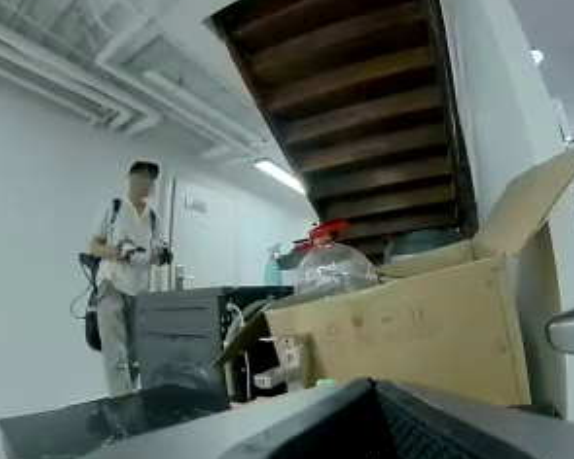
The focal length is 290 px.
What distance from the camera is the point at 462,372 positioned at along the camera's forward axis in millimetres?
425

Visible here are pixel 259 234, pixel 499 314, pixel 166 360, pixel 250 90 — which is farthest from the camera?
pixel 259 234

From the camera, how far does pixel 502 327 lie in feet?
1.277

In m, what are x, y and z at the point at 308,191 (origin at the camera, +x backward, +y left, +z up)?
(-2.325, -0.163, 0.302)

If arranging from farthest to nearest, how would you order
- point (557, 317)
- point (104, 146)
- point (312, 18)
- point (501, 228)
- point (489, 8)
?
point (104, 146) → point (312, 18) → point (489, 8) → point (501, 228) → point (557, 317)

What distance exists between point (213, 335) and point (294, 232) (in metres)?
3.520

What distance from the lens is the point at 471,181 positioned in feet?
6.671

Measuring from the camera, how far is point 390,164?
6.833 ft

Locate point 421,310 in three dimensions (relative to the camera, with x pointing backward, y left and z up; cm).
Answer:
(-46.9, -23.4, -14.6)

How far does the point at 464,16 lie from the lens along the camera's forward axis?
107.5cm

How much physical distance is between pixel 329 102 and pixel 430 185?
39.77 inches

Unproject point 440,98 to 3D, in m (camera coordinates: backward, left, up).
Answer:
(-1.548, -0.903, 0.833)

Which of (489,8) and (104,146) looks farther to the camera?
(104,146)

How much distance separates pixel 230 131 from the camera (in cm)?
272.8

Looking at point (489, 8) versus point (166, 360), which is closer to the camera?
point (489, 8)

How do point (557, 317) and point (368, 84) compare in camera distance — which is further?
point (368, 84)

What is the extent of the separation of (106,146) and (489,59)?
2.636 metres

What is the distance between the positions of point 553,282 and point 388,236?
6.310 ft

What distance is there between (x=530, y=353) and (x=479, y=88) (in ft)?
4.040

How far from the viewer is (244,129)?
266.9 centimetres

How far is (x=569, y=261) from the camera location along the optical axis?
1.621 feet

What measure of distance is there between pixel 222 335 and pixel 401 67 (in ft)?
5.481

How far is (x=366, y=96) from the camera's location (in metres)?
1.790
